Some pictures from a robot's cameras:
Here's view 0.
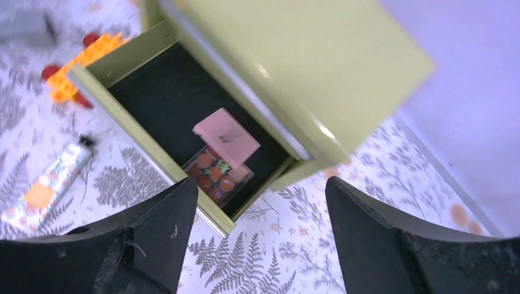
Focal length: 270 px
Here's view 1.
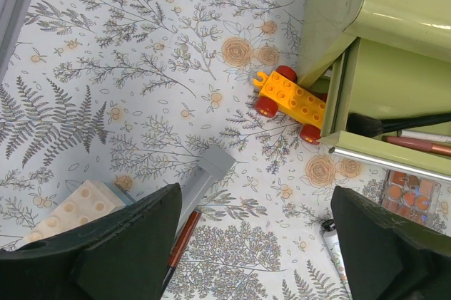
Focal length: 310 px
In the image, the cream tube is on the right.
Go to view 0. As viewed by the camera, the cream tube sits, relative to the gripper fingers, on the left.
